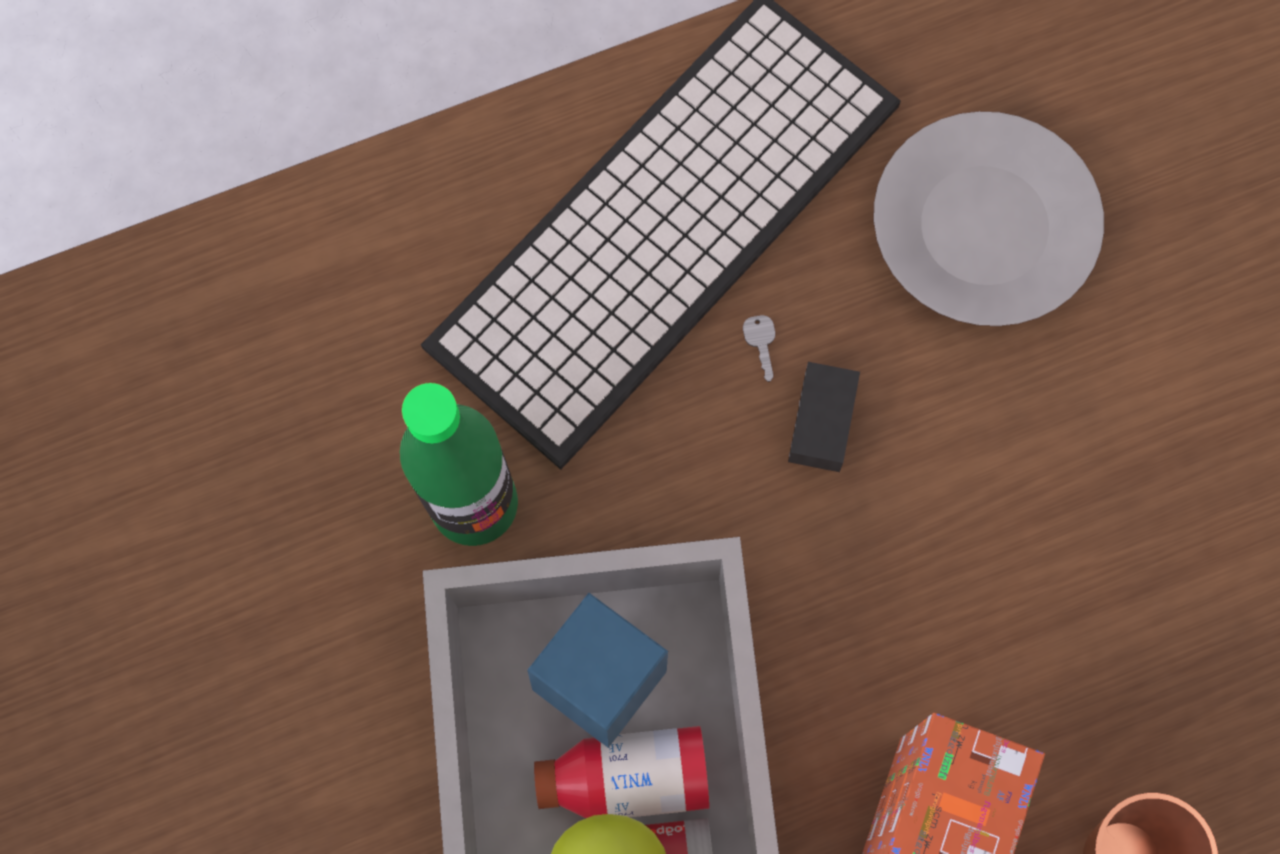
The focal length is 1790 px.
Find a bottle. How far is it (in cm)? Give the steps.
Pixel: (628, 775)
Endpoints: (535, 785), (705, 767)
Apparent size = sqrt((705 - 535)**2 + (785 - 767)**2) = 171 px
Real size ~ 10.7 cm
Depth = focal length * real size / apparent size = 1790 * 10.7 / 171 = 112.0 cm
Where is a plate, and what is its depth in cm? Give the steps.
Pixel: (988, 218)
Endpoints: (874, 219), (1103, 219)
Apparent size = 1103 - 874 = 229 px
Real size ~ 15.8 cm
Depth = focal length * real size / apparent size = 1790 * 15.8 / 229 = 123.5 cm
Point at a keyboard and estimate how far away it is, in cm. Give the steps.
Pixel: (659, 229)
Endpoints: (596, 164), (729, 288)
Apparent size = sqrt((729 - 596)**2 + (288 - 164)**2) = 182 px
Real size ~ 13.0 cm
Depth = focal length * real size / apparent size = 1790 * 13.0 / 182 = 127.9 cm
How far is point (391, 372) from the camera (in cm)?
123.7
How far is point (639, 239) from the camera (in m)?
1.24
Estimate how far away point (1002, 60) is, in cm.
129.1
